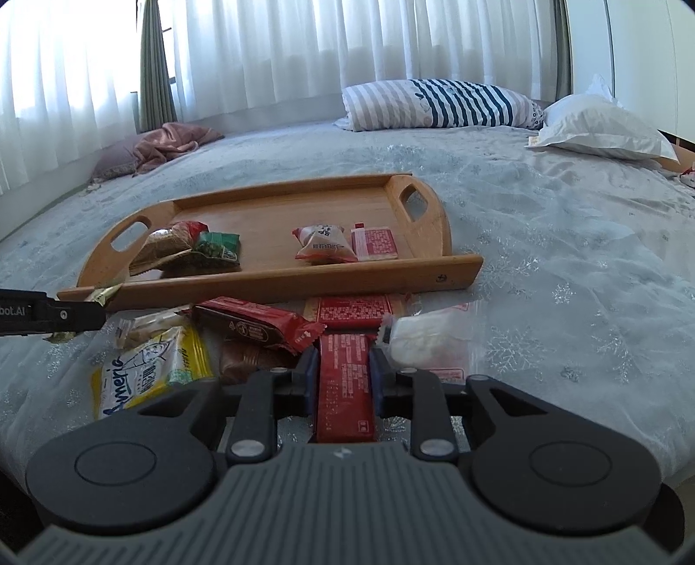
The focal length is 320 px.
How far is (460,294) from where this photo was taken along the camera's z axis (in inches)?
8.60

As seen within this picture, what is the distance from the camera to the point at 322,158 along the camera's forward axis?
24.98 inches

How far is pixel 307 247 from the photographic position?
0.244m

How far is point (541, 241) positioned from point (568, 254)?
0.031m

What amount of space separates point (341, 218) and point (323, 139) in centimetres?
77.7

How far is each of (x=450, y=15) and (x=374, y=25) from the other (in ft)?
1.373

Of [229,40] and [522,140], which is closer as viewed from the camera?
[522,140]

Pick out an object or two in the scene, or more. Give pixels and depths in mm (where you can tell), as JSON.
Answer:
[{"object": "wooden tray", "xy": [278, 278], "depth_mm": 217}, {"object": "flat red packet", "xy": [354, 310], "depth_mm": 207}, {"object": "small red packet", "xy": [376, 243], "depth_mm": 269}, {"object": "red snack bar", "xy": [345, 387]}, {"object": "striped pillow", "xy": [439, 104], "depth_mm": 1134}, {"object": "brown-gold bag", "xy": [161, 247], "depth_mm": 249}]

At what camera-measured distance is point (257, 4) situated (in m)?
1.247

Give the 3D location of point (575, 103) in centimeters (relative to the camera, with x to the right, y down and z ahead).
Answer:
(77.9, -58.1, 76.2)

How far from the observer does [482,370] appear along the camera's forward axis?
0.481ft

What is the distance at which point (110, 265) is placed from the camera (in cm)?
28.3

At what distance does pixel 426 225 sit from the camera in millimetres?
270

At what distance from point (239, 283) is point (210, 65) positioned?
5.973ft

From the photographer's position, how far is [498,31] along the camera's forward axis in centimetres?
122.1

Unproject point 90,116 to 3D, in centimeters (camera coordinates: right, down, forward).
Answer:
(-113.4, -72.0, 98.9)

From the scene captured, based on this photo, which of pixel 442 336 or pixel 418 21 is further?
pixel 418 21

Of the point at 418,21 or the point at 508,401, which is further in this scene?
the point at 418,21
